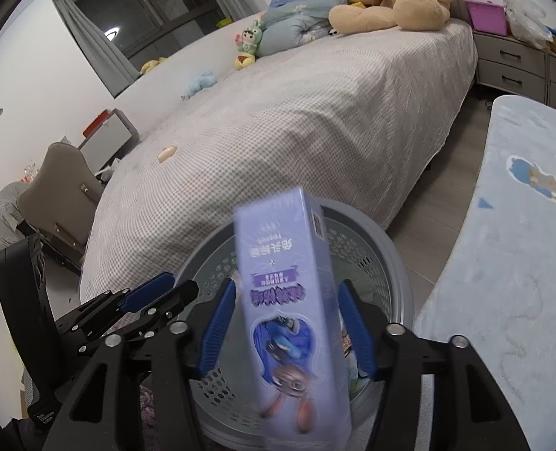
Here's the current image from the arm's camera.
[request] Work out whether pixel (115, 86) or pixel (137, 61) is the more distant one.
A) pixel (137, 61) B) pixel (115, 86)
[reply] A)
[request] Work out whether pixel (207, 161) or pixel (260, 97) is the more distant one.
A) pixel (207, 161) B) pixel (260, 97)
[reply] B)
[request] Work out whether pixel (217, 339) or pixel (210, 40) is the more distant one.
A) pixel (217, 339) B) pixel (210, 40)
[reply] B)
[request] Find the depth of pixel (269, 32).
A) 110.6 centimetres B) 62.2 centimetres C) 35.0 centimetres
[reply] A)
[request] Please compute the straight-line distance between pixel (210, 40) and pixel (207, 161).
A) 116.5 centimetres B) 169.6 centimetres
[reply] B)
[request] Compute the norm of the vector from pixel (269, 32) to pixel (260, 97).
A) 166.8 centimetres B) 117.2 centimetres C) 82.4 centimetres
[reply] B)
